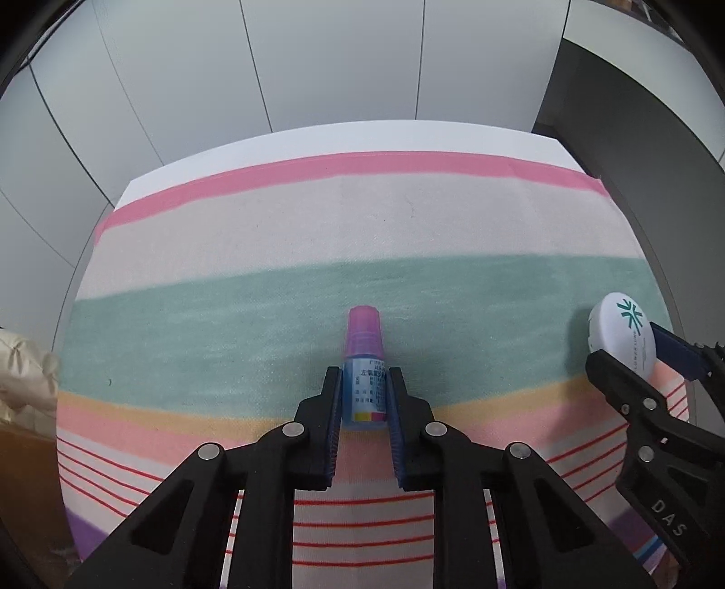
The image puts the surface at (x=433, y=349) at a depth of 137 millimeters.
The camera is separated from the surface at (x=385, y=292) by 152 millimeters.
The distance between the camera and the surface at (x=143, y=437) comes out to 115 millimeters.
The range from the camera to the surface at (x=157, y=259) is 169 millimeters.
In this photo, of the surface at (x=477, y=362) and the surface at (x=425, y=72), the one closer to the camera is the surface at (x=477, y=362).
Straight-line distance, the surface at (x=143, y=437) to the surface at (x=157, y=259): 128 millimeters.
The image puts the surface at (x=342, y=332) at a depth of 143 millimeters.
